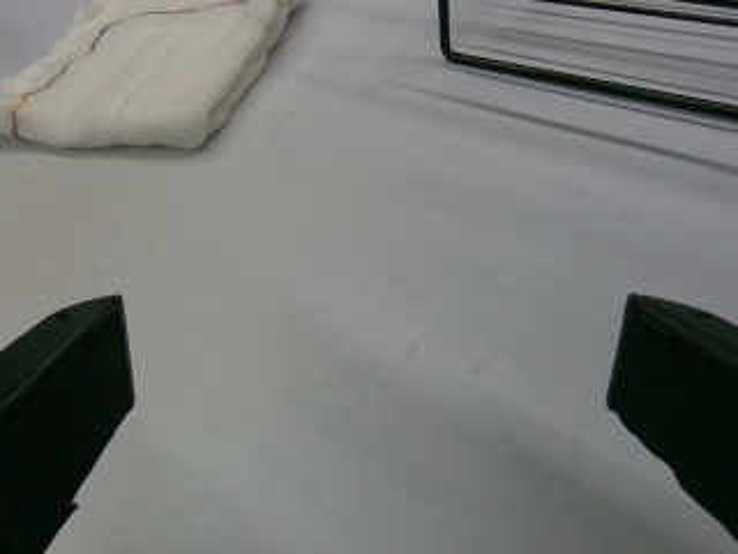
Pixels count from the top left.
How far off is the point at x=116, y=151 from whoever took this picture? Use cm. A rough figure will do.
23 cm
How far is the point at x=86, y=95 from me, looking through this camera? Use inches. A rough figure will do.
9 in
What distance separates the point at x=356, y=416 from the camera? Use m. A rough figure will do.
0.14 m
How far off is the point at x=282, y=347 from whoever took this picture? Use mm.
154 mm
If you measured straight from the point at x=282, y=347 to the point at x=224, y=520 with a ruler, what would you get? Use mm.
51 mm
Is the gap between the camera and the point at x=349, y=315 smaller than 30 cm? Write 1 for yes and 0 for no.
1
